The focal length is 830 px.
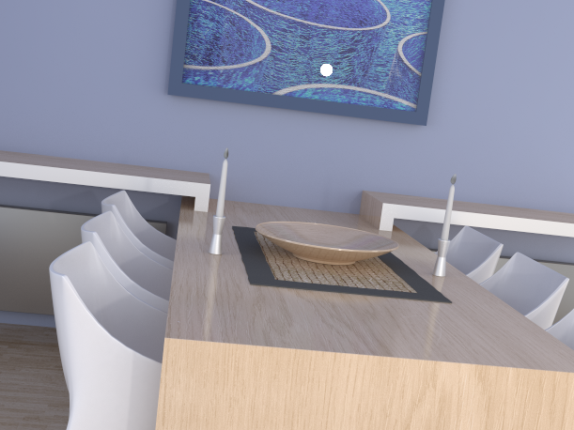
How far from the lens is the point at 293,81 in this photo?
3.96 metres

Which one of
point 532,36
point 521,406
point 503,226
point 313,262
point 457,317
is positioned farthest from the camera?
point 532,36

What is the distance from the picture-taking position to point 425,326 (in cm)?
212

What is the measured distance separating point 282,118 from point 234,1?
59 cm

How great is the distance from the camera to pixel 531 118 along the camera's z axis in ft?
13.7

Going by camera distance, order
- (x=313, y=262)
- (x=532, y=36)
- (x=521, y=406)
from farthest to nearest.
(x=532, y=36) > (x=313, y=262) > (x=521, y=406)

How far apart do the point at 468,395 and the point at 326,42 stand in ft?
7.99

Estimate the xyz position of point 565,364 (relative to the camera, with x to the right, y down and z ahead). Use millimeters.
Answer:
(644, 347, 1925)

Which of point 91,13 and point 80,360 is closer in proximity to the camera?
point 80,360

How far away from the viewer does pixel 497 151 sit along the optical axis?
13.7ft

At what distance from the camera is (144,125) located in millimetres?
3982

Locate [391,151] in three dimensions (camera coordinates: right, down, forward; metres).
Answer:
(0.52, -0.31, 4.13)

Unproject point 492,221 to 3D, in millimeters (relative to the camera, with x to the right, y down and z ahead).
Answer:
(928, 28, 3762)

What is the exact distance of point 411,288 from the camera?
2.54m

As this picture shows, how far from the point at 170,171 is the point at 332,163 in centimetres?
79

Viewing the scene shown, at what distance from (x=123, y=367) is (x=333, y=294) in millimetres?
681

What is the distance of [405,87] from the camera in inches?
158

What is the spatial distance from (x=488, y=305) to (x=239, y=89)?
1903mm

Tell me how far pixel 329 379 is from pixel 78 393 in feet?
1.93

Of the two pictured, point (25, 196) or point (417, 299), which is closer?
point (417, 299)

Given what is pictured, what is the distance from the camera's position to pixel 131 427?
1.94 m

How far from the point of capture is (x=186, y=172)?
3974 mm

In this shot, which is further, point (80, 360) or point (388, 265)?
point (388, 265)
